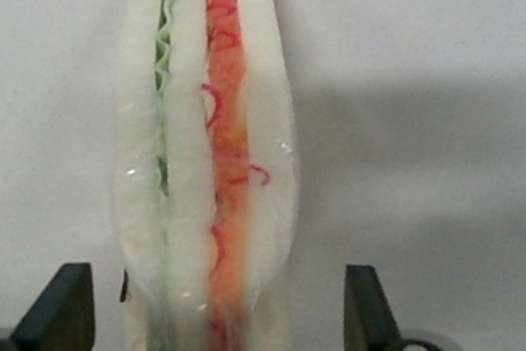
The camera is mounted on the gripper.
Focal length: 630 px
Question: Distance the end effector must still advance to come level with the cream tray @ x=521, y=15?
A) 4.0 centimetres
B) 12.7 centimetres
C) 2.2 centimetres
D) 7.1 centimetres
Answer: D

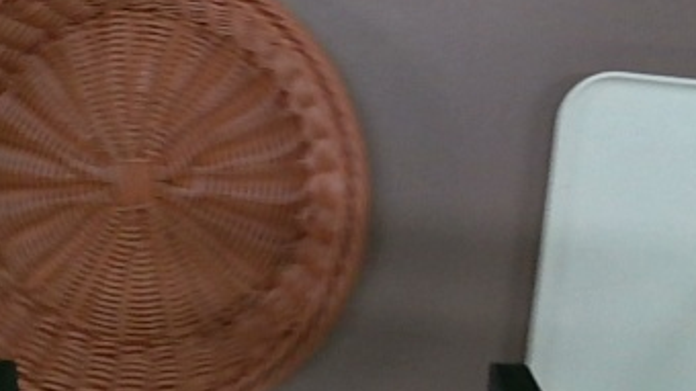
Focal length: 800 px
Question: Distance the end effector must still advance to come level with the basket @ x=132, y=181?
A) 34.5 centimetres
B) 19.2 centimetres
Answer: A

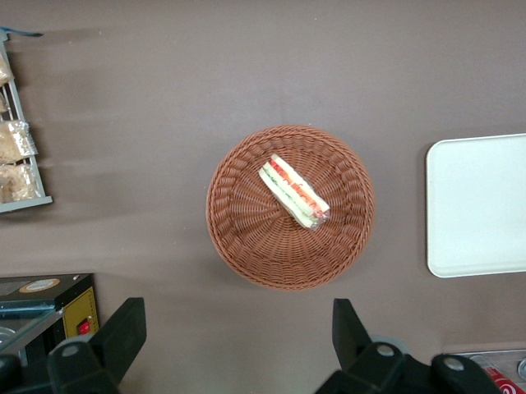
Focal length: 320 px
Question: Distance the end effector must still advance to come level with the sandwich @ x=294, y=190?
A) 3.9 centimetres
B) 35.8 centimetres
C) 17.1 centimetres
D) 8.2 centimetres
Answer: B

